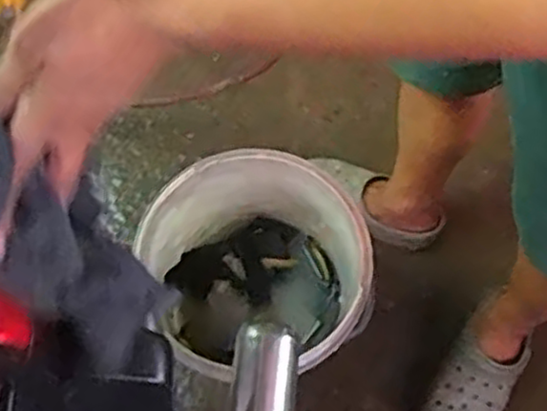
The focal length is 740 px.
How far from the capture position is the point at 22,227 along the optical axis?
0.450 metres

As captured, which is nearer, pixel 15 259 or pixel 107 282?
pixel 15 259

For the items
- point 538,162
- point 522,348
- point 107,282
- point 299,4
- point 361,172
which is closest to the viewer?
point 299,4

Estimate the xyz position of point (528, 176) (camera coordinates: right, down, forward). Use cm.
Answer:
(24.3, -2.8, 68.8)

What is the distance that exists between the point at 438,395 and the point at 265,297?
304 mm

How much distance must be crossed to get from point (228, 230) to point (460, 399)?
1.443 ft

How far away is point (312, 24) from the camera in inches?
12.95

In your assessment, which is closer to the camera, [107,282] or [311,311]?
[107,282]

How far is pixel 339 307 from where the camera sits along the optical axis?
1.148 m

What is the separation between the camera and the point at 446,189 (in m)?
1.173

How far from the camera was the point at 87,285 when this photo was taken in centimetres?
49.0

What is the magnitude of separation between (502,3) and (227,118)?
1047 millimetres

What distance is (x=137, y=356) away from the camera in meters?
0.547

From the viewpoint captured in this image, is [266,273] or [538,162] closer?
[538,162]

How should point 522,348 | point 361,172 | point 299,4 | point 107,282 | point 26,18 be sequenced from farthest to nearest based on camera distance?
point 361,172 > point 522,348 > point 107,282 > point 26,18 > point 299,4

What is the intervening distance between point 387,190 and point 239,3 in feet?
2.673

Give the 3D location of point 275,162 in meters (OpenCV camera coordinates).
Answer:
(0.003, -0.057, 0.972)

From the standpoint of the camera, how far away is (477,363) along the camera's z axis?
3.645 feet

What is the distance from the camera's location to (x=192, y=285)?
112.3 centimetres

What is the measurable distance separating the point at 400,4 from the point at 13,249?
27.7cm

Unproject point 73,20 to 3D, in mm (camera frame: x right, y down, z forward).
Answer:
(-111, -104, 421)

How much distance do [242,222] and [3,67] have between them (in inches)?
29.00

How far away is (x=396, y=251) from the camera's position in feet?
3.900
